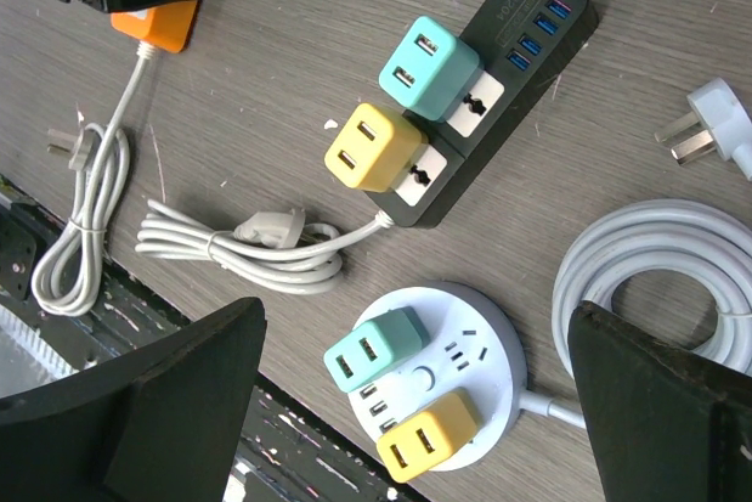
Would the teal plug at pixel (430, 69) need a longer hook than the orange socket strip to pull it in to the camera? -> no
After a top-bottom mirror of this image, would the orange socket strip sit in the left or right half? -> left
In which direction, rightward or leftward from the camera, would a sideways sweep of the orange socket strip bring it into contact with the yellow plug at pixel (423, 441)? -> rightward
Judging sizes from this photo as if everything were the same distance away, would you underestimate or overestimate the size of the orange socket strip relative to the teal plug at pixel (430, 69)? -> underestimate
